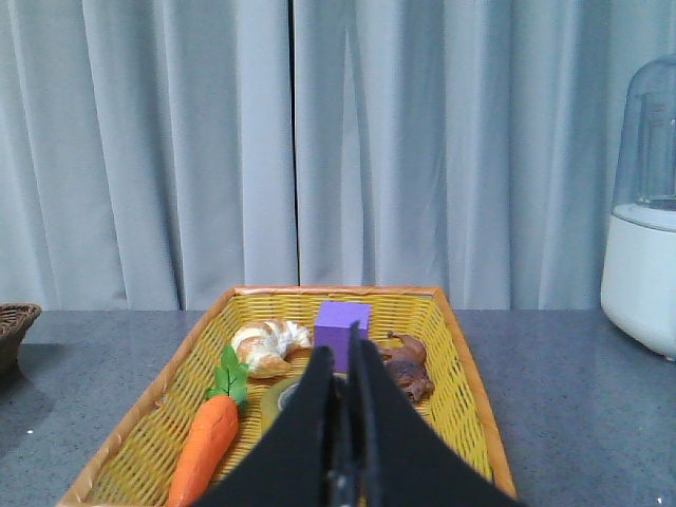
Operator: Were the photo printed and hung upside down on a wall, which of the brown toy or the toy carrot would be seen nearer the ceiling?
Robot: the toy carrot
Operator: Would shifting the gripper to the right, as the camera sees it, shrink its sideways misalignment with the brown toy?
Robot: yes
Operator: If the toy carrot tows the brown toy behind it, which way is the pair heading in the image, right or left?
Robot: left
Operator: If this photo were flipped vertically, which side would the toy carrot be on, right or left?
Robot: left
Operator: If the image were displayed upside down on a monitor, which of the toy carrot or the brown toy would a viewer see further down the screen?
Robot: the brown toy
